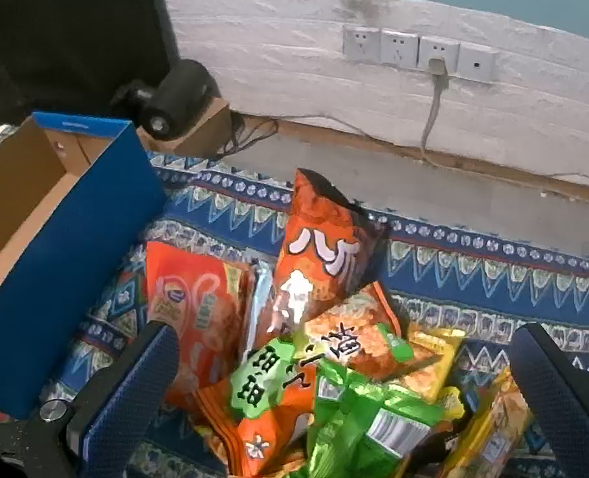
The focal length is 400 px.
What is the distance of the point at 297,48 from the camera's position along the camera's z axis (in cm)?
87.8

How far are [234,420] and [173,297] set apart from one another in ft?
0.423

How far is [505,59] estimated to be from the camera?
67.5 centimetres

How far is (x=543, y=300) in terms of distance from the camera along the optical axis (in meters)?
0.321

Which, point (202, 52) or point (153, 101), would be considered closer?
point (153, 101)

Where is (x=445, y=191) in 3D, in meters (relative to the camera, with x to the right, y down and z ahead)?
(0.359, -0.111, 0.900)

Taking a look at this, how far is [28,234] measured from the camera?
463 millimetres

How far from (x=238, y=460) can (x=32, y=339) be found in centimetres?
22.5

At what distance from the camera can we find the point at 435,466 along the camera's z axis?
255 millimetres

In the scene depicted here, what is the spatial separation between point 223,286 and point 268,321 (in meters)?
0.076

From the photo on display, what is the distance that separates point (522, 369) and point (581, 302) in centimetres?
29.8

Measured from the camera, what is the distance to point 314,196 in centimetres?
32.9

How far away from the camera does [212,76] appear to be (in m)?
1.049

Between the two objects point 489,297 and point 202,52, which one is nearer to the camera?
point 489,297

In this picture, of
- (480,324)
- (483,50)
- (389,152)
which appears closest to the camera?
(480,324)

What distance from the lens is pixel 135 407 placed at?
84 mm

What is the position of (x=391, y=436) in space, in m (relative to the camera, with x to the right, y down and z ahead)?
(0.051, 0.111, 0.199)

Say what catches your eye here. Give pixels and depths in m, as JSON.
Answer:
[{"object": "tall orange bag", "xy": [321, 262], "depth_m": 0.300}, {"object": "patterned cloth", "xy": [557, 301], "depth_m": 0.316}, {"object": "flat red-orange bag", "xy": [197, 307], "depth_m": 0.334}]
